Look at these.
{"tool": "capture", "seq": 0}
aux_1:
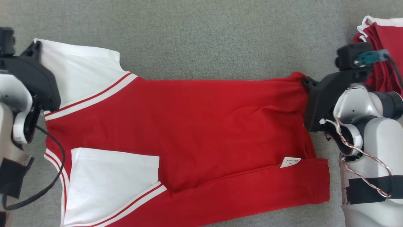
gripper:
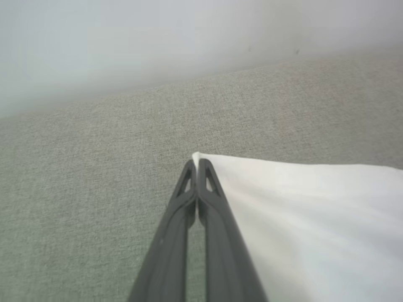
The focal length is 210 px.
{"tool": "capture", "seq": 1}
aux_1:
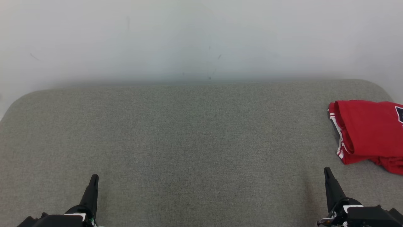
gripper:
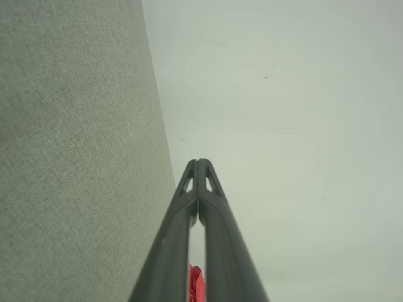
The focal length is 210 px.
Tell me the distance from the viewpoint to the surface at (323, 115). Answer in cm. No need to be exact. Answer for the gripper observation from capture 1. Seen from the camera, the surface at (323, 115) lies at a depth of 54 centimeters.
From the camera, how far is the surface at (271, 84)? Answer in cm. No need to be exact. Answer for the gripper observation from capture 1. The z-distance from the camera to the surface at (271, 84) is 53 centimeters.
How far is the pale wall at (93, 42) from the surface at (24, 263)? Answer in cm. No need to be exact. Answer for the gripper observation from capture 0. Taking depth into account, the pale wall at (93, 42) and the surface at (24, 263) are 27 centimeters apart.
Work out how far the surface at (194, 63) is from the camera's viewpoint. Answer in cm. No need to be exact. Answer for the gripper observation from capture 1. The distance between the lens and the surface at (194, 63) is 52 centimeters.
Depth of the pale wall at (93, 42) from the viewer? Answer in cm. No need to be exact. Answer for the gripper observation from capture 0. In camera coordinates, the pale wall at (93, 42) has a depth of 27 centimeters.
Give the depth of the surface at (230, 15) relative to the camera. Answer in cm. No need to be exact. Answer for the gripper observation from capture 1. The distance from the camera to the surface at (230, 15) is 47 centimeters.
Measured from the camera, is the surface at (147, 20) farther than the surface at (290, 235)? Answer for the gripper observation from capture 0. Yep.
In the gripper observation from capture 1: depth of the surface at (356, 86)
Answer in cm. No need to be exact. Looking through the camera, the surface at (356, 86) is about 49 centimeters away.
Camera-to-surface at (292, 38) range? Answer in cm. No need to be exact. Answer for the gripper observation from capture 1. The distance from the camera to the surface at (292, 38) is 48 centimeters.
